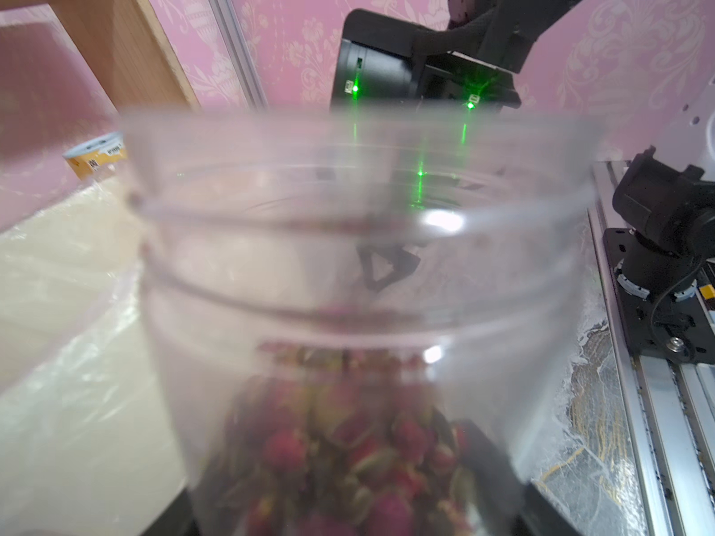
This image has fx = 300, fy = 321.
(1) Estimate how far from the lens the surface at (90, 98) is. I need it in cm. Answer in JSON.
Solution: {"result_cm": 48.8}
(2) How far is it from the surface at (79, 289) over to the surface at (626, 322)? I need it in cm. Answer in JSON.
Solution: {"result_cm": 54.4}
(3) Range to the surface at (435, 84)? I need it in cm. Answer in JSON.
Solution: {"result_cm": 21.3}
